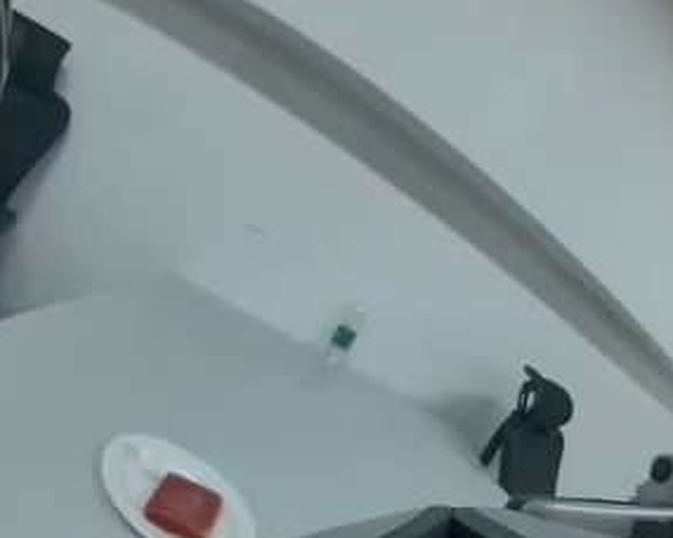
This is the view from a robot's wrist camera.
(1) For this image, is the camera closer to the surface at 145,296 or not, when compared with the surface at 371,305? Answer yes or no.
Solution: yes
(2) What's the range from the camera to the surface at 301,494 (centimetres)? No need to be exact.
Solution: 39 cm
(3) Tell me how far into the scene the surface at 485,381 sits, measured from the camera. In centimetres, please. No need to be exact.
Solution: 112 cm
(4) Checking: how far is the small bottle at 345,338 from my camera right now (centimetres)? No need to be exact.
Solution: 103 cm
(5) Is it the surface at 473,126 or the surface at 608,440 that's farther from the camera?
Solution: the surface at 608,440
